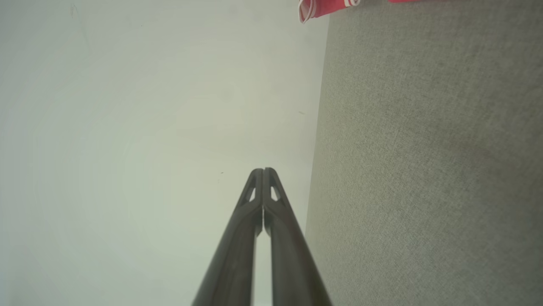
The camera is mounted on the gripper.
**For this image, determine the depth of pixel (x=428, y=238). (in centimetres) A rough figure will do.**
Pixel (x=428, y=238) sits about 16 cm away.

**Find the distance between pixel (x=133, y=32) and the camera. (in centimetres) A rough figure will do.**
Maybe 40 cm.

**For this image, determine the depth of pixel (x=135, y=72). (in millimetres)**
The depth is 429 mm.

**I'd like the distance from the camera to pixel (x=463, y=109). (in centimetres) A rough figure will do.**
Somewhere near 13 cm.

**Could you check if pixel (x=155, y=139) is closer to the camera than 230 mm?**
No

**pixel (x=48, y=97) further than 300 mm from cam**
Yes

